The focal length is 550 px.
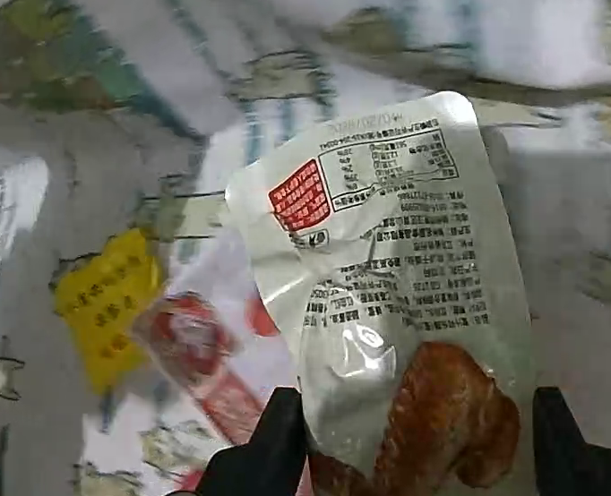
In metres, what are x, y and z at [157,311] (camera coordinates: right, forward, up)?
(-0.067, 0.238, -0.027)

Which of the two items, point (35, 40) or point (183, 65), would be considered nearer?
point (35, 40)

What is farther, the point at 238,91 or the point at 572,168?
the point at 238,91

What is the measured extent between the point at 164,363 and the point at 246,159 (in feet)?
0.318

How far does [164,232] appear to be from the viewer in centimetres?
25.5

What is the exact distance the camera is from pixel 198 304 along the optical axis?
9.22 inches

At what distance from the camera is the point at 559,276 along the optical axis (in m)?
0.189

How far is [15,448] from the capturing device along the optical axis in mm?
255

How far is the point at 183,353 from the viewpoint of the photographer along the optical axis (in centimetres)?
22.9

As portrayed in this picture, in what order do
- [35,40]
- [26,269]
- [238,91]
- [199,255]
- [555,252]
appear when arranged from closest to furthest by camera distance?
[35,40] → [555,252] → [238,91] → [199,255] → [26,269]

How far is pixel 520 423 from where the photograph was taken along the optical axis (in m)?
0.107

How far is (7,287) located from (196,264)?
0.441 feet

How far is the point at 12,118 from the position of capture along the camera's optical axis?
21.2 cm

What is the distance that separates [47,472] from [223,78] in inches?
8.18

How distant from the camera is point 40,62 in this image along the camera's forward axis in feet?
0.588

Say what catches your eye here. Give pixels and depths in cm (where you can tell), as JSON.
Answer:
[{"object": "yellow packet", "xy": [108, 308], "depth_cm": 25.2}, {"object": "red-and-white wrapper", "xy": [202, 344], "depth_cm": 22.8}, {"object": "silver chicken-wing packet", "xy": [391, 281]}]

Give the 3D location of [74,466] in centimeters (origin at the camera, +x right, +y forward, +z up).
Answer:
(-11.7, 23.8, -10.4)

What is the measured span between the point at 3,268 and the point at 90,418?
114 mm
